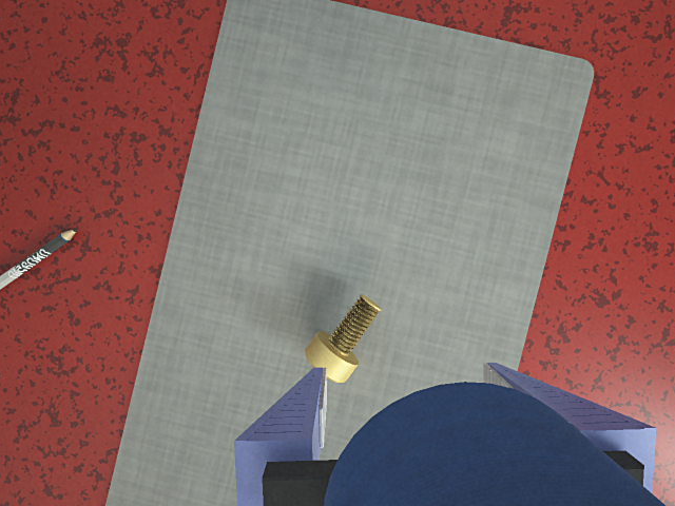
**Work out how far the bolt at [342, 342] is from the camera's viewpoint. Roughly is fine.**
19 centimetres

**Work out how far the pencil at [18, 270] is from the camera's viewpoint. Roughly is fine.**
21 centimetres

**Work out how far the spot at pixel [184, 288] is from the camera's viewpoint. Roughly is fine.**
21 centimetres

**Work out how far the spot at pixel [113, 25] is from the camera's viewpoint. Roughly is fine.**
22 centimetres

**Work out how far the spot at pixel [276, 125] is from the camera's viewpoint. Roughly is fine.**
21 centimetres

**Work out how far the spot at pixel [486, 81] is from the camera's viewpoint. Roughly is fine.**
20 centimetres

